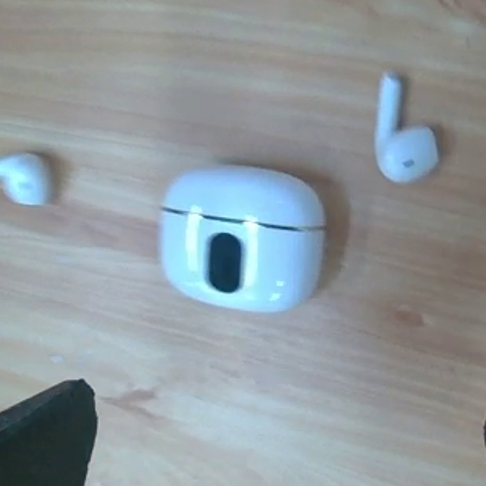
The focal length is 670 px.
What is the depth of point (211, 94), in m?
0.220
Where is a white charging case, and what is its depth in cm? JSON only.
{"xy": [244, 213], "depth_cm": 20.1}
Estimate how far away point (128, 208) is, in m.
0.239
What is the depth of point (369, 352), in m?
0.225
